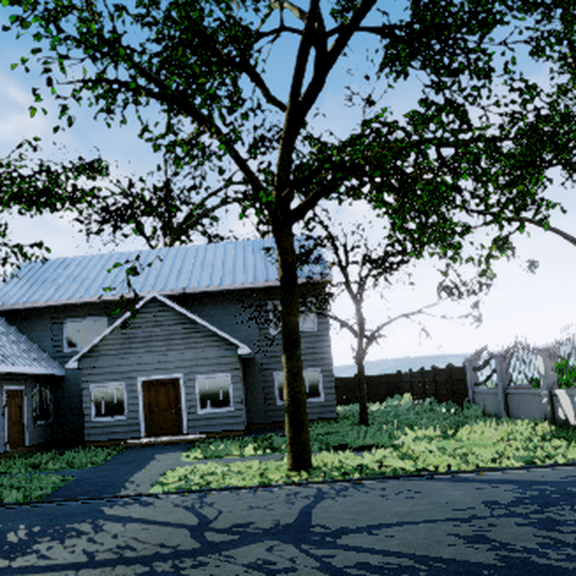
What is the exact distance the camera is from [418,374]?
32.6 m

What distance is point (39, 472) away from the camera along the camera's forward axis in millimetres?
14677

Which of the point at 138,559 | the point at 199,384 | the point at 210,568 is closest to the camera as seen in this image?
the point at 210,568

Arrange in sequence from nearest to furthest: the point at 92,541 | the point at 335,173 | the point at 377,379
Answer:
the point at 92,541 < the point at 335,173 < the point at 377,379

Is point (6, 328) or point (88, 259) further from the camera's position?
point (88, 259)

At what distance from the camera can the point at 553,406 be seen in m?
17.5

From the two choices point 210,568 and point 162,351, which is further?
point 162,351

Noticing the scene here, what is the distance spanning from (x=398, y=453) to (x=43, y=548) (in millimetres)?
8428

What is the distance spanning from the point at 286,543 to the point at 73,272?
22.9 metres

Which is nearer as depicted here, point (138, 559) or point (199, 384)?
point (138, 559)

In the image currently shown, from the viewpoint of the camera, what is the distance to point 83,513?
9508 millimetres

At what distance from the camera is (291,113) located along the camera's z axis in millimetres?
12959

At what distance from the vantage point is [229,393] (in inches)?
814

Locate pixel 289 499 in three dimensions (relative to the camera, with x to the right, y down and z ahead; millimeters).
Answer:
(7, 3775, 9673)

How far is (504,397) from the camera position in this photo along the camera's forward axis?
68.5 feet

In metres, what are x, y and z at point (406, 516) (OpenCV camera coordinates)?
(1.66, 3.30, 7.92)

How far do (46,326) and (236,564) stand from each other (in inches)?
800

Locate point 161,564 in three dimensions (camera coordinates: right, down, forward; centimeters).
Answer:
(-152, 332, 631)

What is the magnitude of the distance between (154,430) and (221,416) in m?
2.59

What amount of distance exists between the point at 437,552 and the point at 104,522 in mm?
5362

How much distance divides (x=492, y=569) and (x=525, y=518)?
84.8 inches

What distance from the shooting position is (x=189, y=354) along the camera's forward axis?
68.4 feet

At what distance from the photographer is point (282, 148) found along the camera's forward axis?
1313 centimetres
